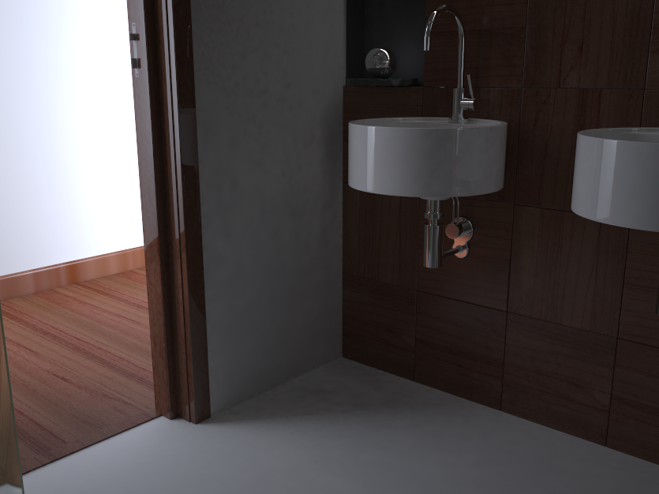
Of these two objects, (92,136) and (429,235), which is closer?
(429,235)

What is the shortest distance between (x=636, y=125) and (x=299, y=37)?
0.98 metres

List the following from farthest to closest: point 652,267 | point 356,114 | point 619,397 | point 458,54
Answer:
point 356,114, point 458,54, point 619,397, point 652,267

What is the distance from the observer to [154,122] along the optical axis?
73.3 inches

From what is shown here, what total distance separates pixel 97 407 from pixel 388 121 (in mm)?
1232

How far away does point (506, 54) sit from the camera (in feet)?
6.23

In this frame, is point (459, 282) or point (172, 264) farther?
point (459, 282)

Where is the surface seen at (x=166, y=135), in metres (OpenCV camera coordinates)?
(-0.44, -0.30, 1.87)

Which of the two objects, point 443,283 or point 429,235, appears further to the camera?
point 443,283

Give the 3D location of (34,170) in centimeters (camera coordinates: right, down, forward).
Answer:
(-135, -35, 318)

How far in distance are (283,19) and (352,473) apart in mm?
1287

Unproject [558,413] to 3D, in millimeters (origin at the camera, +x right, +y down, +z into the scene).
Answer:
(650, 472, 1992)

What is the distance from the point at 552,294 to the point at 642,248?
0.28 m

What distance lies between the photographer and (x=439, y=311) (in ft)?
7.22

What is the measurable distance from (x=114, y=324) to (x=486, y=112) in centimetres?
172

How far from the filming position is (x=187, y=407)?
6.71 ft

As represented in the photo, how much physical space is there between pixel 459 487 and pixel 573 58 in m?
1.11

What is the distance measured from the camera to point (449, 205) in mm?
2105

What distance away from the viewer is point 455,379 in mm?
2207

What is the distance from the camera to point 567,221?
1.87 m

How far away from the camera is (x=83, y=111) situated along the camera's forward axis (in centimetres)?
332

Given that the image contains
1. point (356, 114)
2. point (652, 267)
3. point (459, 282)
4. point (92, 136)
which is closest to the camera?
point (652, 267)

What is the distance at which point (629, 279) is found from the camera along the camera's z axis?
179 cm
